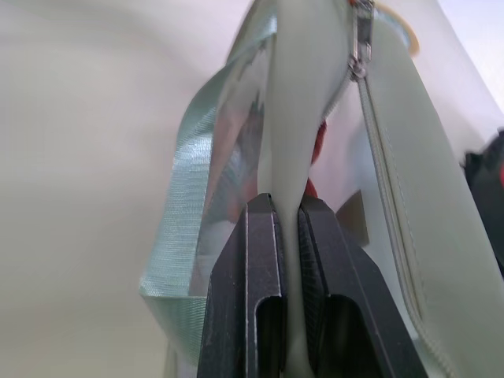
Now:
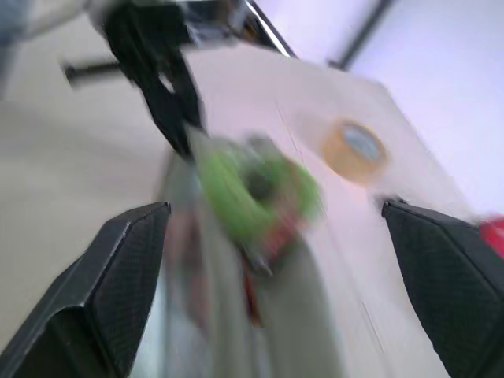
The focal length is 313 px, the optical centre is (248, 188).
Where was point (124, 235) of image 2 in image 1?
on the gripper
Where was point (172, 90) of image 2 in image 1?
out of view
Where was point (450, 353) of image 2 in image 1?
on the gripper
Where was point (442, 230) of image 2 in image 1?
on the gripper
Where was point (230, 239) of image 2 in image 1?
moved
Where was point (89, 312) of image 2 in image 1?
on the gripper
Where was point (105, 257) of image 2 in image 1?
on the gripper
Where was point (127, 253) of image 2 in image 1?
on the gripper
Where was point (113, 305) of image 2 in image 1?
on the gripper
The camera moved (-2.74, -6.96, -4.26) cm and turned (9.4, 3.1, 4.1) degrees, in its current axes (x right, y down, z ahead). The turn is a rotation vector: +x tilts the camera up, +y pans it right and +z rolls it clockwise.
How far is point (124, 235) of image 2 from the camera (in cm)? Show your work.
Same point in image 1: it moves with the camera, so can't triangulate
Estimated depth ≈ 7.0 cm
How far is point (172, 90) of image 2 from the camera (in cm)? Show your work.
Same point in image 1: out of view, so can't triangulate
Estimated depth ≈ 22.9 cm
